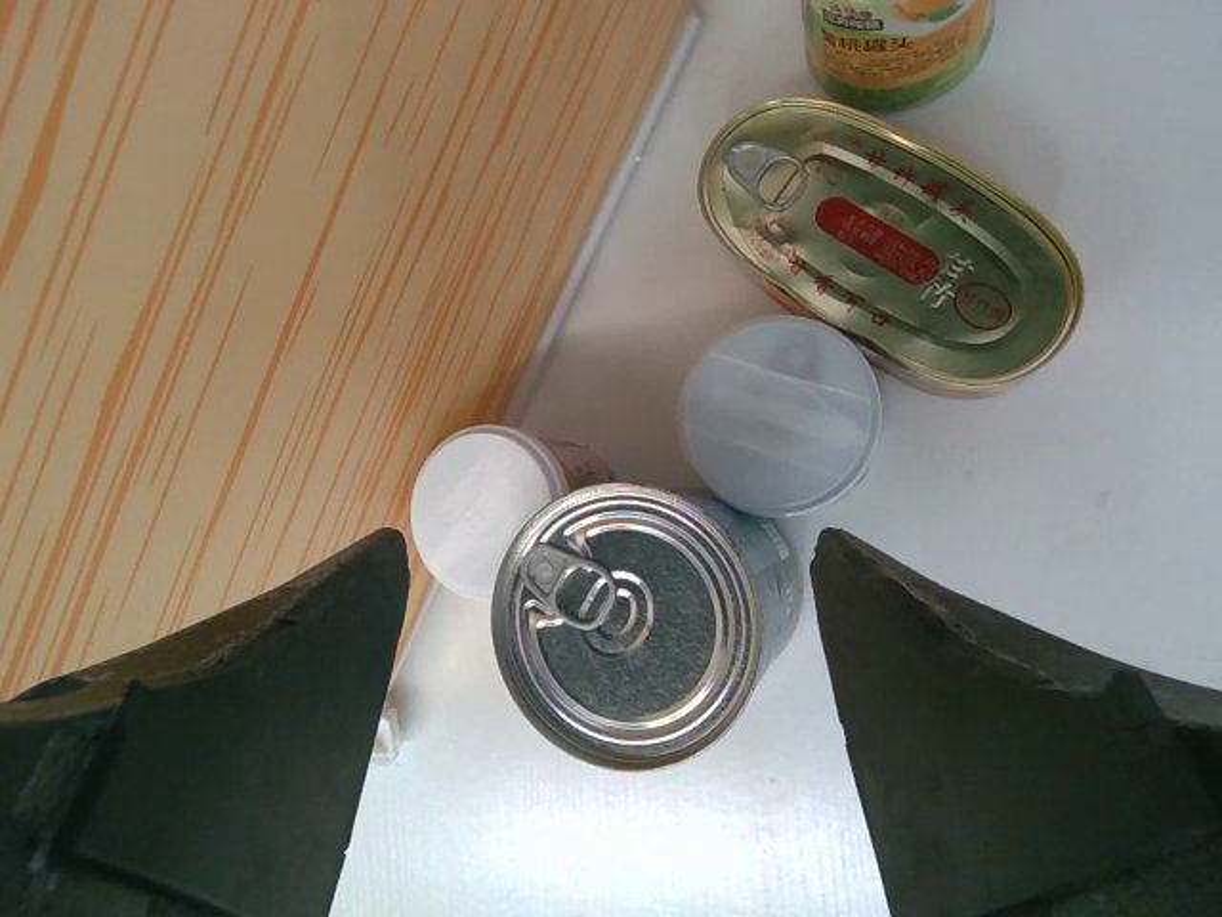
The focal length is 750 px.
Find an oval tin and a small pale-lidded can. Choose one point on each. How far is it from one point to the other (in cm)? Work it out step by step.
Oval tin: pixel (875, 237), depth ≈ 27.0 cm
Small pale-lidded can: pixel (646, 602), depth ≈ 22.3 cm
Offset across the image ≈ 15.0 cm
Depth offset = 27.0 - 22.3 = 4.7 cm
Distance = sqrt(offset across the image^2 + depth offset^2) = sqrt(15.0^2 + 4.7^2) = 15.7 cm
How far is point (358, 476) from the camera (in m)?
0.275
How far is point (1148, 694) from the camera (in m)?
0.071
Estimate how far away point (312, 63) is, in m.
0.186
